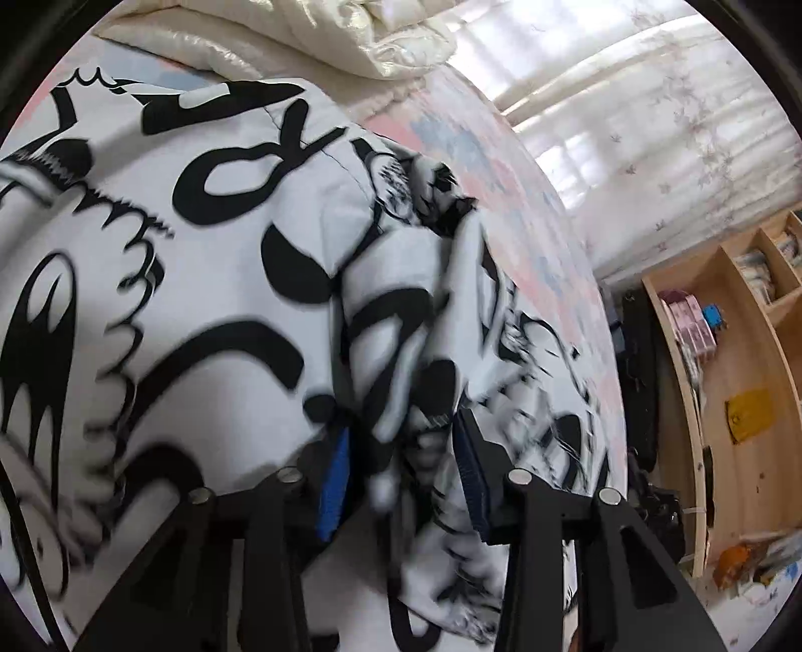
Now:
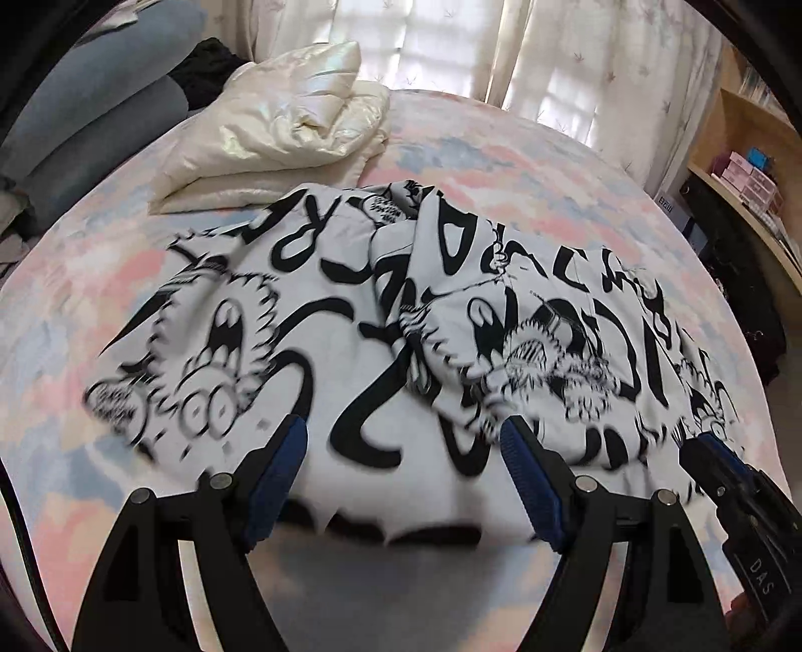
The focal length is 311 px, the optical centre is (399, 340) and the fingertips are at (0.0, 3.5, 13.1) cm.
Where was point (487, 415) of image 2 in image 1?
[468, 611]
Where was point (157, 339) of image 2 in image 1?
out of view
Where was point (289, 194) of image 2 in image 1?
[274, 81]
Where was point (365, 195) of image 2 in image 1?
[379, 148]
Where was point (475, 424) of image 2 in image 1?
[447, 621]
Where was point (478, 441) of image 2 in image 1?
[435, 625]
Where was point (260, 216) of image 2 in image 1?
[208, 89]
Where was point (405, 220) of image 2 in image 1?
[415, 221]
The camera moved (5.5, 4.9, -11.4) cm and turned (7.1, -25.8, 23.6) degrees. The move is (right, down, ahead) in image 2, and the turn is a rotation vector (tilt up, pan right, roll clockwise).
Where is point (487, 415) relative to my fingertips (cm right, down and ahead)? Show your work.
Same point in image 1: (468, 611)
Lens distortion: too large to triangulate
Depth by eye: about 16.5 cm
Right of the camera: about 4.9 cm
Down from the camera: about 4.1 cm
From the fingertips = (right, down, depth) - fingertips = (4.9, 4.1, 16.5) - (0.0, 3.5, 13.1) = (4.9, 0.6, 3.4) cm
Is that point where the fingertips would close? no
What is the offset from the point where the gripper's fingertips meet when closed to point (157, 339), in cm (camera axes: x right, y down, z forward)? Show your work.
Same point in image 1: out of view, so can't triangulate
Depth by eye: about 15.4 cm
Right of the camera: about -15.5 cm
Down from the camera: about -0.1 cm
From the fingertips = (right, down, depth) - fingertips = (-15.5, -0.1, 15.4) - (0.0, 3.5, 13.1) = (-15.5, -3.6, 2.3) cm
Is that point where the fingertips would close? no
